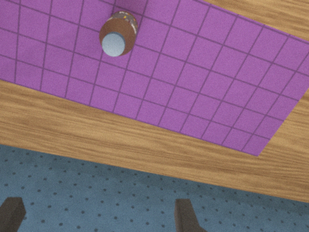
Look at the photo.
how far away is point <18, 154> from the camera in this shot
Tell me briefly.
797 millimetres from the camera.
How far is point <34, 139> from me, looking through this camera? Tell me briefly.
Estimated at 557 millimetres.
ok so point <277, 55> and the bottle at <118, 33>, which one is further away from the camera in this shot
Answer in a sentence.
Point <277, 55> lies farther out.
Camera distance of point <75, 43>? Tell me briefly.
Depth: 446 millimetres.
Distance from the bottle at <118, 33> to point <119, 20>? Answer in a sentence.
The distance is about 31 millimetres.
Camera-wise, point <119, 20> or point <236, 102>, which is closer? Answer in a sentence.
Point <119, 20> is closer to the camera.
